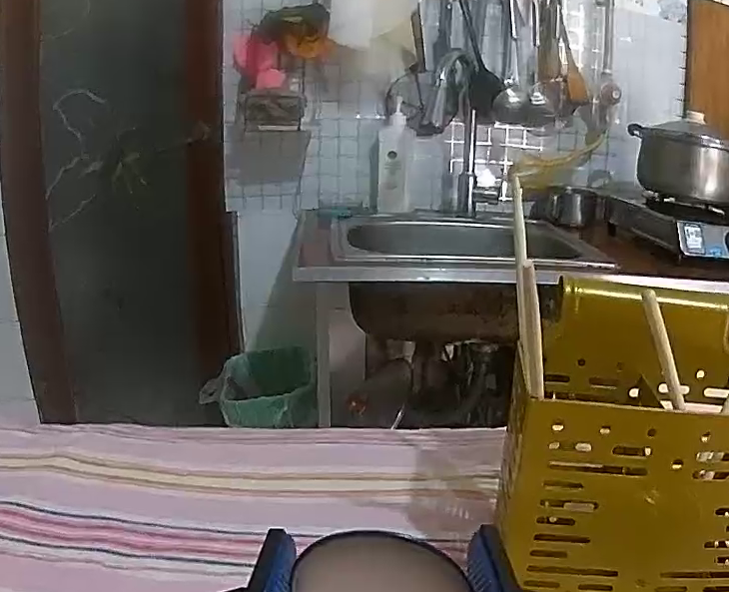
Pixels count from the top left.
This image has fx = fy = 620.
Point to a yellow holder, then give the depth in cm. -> (650, 519), 26 cm
